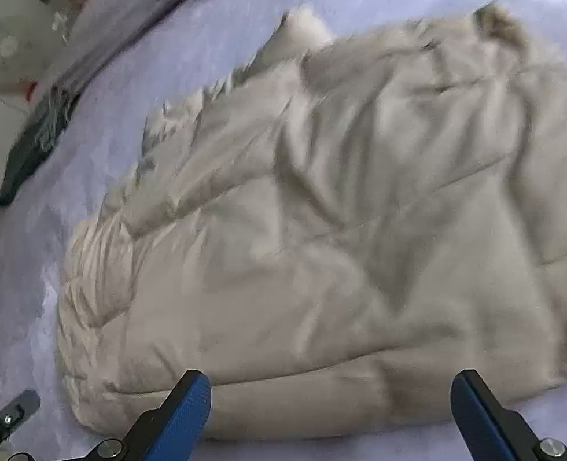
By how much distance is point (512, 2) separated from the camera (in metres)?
0.24

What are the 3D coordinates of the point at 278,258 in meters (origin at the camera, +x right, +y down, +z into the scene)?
(-0.003, 0.015, 0.195)

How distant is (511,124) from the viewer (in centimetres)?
15.0

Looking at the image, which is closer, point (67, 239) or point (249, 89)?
point (249, 89)

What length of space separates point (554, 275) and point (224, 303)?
174mm

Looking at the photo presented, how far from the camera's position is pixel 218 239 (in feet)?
0.73

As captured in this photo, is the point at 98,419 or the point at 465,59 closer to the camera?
the point at 465,59

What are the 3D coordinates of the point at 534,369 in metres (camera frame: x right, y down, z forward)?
(0.110, 0.059, 0.119)

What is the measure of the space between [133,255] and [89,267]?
0.338 ft

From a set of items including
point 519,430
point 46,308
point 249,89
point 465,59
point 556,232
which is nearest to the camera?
point 519,430

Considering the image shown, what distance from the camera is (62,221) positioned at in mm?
560

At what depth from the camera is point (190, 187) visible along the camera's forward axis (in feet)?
0.82

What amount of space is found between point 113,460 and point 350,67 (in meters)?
0.25

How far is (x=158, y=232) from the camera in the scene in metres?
0.26

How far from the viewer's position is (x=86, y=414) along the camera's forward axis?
0.957 ft

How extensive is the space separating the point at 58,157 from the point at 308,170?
746 mm

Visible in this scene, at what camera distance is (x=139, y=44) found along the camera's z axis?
67.0 centimetres

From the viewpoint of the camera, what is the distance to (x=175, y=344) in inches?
8.26

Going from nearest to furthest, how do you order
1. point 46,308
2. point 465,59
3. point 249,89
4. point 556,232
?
point 556,232
point 465,59
point 249,89
point 46,308

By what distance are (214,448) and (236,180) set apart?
193 millimetres

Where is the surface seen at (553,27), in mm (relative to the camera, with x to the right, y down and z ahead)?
(232, -202, 215)

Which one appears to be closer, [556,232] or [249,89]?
[556,232]

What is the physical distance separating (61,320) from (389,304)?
40.2cm
